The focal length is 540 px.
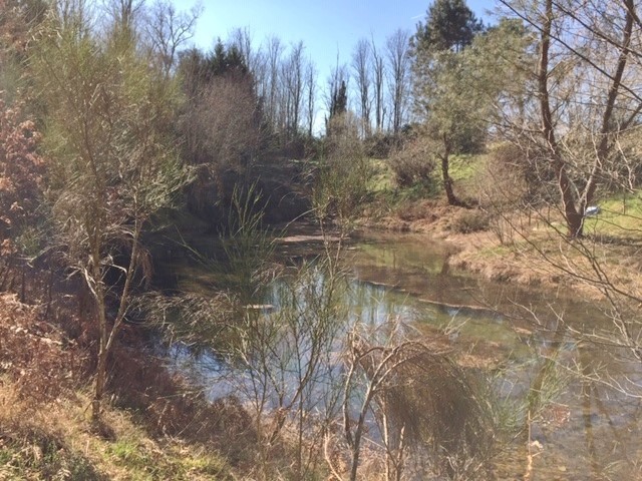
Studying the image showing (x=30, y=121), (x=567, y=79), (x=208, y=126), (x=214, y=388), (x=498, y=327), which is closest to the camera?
(x=567, y=79)

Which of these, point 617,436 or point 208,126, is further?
point 208,126

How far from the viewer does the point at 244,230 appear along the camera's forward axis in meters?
5.13

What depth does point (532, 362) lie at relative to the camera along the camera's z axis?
28.8ft

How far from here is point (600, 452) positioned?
7012 mm

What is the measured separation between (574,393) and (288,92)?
144 ft

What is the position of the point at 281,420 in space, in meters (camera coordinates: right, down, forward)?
(-0.42, 1.91, 5.71)

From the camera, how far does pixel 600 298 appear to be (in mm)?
12938

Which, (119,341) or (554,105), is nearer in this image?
(554,105)

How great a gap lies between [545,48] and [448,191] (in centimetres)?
2807

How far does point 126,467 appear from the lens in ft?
17.3

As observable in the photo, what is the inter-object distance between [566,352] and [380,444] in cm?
523

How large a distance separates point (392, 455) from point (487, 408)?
2.89ft

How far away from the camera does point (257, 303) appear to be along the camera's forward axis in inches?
209

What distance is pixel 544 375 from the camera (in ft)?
25.4

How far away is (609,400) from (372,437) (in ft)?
13.6

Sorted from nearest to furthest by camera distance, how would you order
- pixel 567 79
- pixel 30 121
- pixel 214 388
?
pixel 567 79
pixel 30 121
pixel 214 388

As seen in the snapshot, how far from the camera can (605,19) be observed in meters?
2.40

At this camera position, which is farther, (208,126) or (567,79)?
(208,126)

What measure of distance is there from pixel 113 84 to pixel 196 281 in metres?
10.2

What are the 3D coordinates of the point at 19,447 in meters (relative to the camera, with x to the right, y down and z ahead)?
(-2.46, 1.69, 4.39)

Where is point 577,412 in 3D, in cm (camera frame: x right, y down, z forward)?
(390, 261, 816)

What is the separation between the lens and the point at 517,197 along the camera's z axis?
3.57 meters
